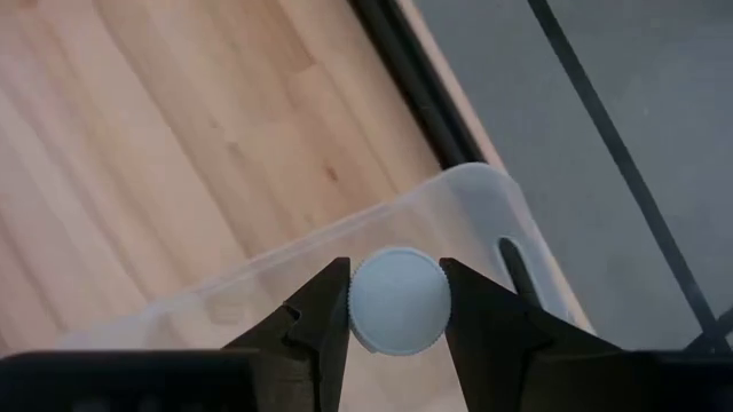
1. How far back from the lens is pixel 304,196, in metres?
0.224
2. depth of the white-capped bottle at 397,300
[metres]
0.098
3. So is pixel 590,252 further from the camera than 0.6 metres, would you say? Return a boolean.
True
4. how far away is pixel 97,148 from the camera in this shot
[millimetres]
201
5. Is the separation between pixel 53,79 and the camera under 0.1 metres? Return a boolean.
False
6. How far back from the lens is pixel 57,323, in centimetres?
19.3
